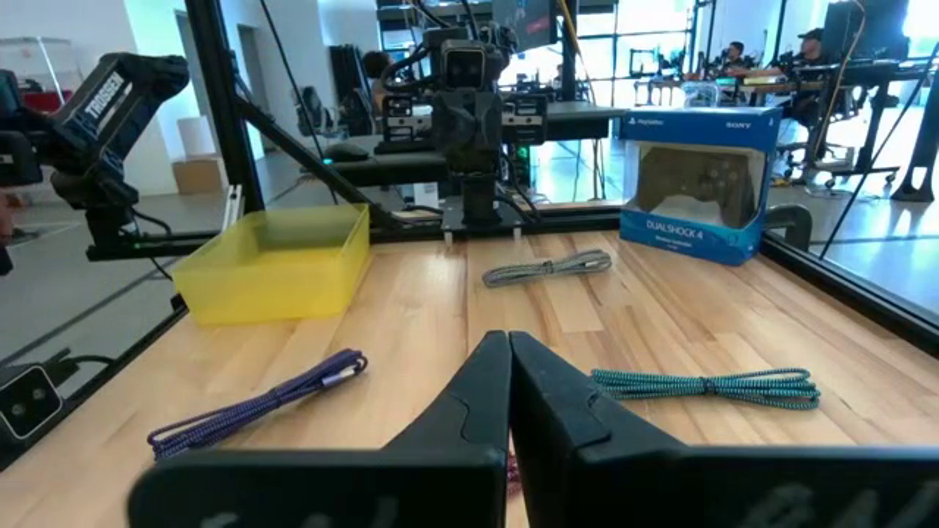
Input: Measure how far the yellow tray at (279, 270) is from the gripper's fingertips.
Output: 45.0 centimetres
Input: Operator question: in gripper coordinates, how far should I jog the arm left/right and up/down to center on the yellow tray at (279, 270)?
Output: left 21.0 centimetres, down 12.5 centimetres
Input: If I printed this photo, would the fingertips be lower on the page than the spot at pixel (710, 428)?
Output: no
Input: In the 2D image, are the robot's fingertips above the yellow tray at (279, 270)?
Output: no
